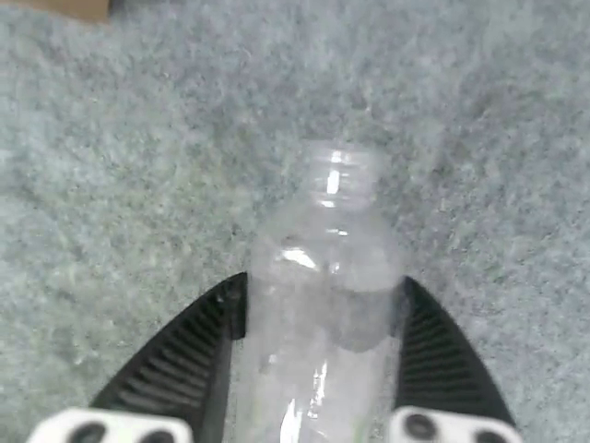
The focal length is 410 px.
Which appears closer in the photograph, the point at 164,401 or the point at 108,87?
the point at 164,401

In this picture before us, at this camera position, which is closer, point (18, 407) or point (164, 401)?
point (164, 401)

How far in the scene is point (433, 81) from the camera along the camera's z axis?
0.447ft

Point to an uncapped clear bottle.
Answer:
(331, 232)

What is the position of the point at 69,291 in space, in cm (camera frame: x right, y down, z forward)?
(-8.4, 2.5, 14.9)

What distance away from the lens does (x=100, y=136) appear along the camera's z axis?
5.28 inches

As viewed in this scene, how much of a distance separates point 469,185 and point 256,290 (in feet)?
0.274

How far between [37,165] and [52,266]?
0.035m

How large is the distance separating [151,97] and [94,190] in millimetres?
37

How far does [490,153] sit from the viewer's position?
0.145m

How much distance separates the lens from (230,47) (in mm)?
129

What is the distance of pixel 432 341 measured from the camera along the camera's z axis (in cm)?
10.1

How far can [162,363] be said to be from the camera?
9.2 centimetres

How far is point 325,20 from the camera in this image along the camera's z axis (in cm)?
12.8

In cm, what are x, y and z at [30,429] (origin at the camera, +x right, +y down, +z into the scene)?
(-11.0, 8.3, 16.6)

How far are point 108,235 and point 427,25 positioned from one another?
12.6cm

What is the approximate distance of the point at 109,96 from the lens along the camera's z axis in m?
0.131
